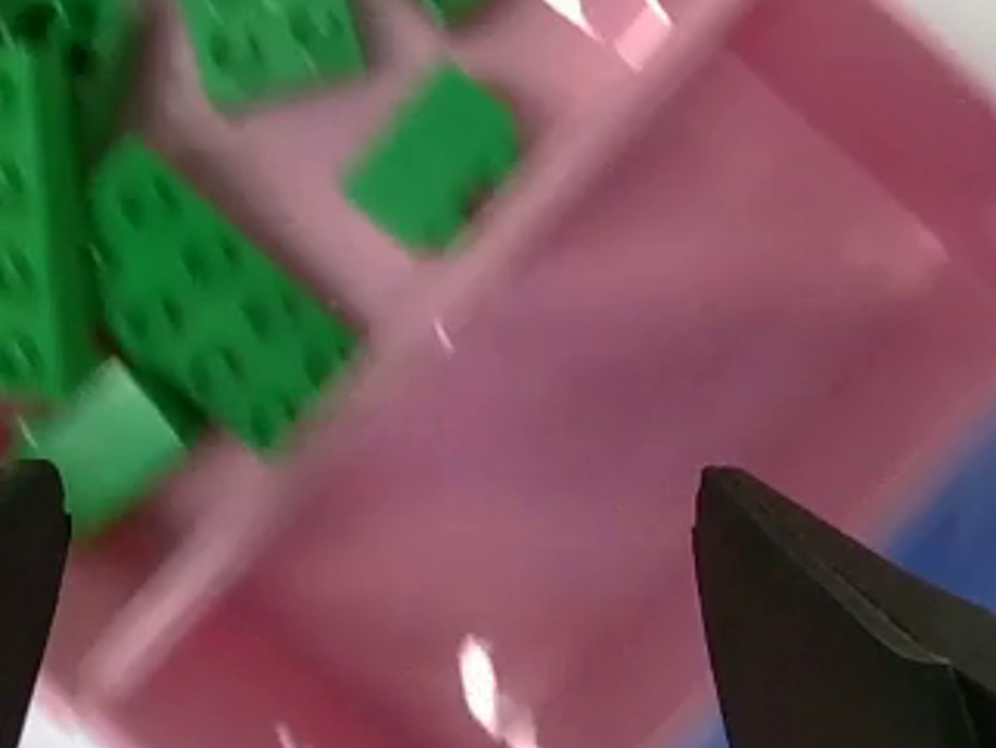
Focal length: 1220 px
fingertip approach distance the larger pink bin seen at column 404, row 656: 0.03 m
